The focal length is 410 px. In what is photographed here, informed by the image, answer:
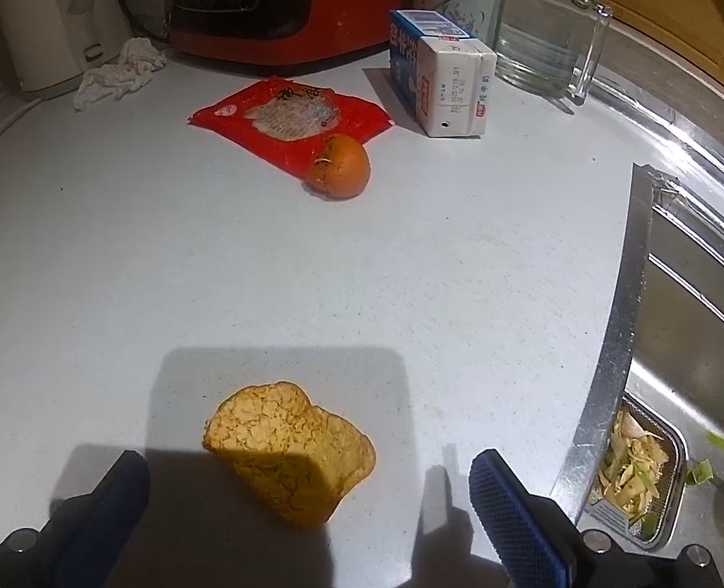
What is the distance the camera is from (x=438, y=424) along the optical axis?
0.464ft

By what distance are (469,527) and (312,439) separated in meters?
0.062

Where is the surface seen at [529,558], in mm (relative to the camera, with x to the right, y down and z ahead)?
(37, 53, 68)

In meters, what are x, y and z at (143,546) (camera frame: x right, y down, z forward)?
(-0.071, 0.083, 0.103)

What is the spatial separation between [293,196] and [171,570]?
18.0 cm

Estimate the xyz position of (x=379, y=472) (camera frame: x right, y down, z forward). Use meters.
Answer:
(0.007, 0.059, 0.129)

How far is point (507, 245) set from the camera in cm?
20.1

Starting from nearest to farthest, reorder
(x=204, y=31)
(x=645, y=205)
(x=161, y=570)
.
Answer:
(x=161, y=570) → (x=645, y=205) → (x=204, y=31)

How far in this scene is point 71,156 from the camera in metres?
0.239

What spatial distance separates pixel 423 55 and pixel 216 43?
0.624 feet

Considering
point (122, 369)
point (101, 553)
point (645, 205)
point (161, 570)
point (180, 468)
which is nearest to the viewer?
point (101, 553)

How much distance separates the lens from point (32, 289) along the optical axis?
163mm

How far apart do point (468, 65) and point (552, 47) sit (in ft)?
0.588

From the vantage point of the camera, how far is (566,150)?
0.903ft

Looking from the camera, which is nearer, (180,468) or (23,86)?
(180,468)

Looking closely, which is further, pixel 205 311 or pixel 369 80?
pixel 369 80

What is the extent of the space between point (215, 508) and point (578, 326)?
170 mm

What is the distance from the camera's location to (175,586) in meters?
0.097

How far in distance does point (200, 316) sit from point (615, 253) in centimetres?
22.5

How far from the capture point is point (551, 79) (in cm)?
33.0

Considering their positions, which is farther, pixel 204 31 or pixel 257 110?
pixel 204 31

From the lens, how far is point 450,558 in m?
0.112

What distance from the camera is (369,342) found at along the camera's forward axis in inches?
6.28
